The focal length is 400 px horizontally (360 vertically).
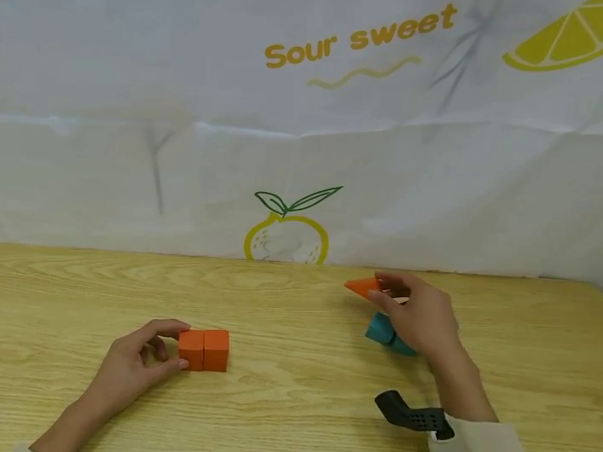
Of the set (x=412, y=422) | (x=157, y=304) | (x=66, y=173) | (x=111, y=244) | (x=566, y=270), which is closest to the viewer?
(x=412, y=422)

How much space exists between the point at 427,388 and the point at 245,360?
0.219 meters

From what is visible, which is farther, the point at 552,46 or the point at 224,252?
the point at 224,252

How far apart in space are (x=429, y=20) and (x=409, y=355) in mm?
430

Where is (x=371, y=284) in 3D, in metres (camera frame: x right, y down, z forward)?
(0.088, 0.087, 0.573)

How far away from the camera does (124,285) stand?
0.572 metres

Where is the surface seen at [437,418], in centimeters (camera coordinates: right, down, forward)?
(12.8, 20.9, 43.5)

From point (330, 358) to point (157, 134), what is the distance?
1.270 ft

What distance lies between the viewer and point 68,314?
0.510 m

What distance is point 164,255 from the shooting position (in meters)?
0.638

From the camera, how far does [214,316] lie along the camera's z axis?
0.556 meters

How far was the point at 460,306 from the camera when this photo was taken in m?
0.648

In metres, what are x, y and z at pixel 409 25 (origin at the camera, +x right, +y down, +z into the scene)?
(0.094, -0.202, 0.398)

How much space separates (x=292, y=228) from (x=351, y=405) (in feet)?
0.862

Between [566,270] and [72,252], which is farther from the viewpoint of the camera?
[566,270]

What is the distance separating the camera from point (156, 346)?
489 mm

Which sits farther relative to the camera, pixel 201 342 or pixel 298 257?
pixel 298 257

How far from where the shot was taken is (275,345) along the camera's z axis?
54.4 cm

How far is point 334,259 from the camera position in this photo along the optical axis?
68.1cm

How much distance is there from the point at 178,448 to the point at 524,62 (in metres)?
0.571

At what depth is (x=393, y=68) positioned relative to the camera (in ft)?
1.394

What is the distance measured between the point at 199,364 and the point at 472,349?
0.362 meters

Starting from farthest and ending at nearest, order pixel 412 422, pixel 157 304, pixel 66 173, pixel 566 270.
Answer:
pixel 566 270 → pixel 157 304 → pixel 66 173 → pixel 412 422
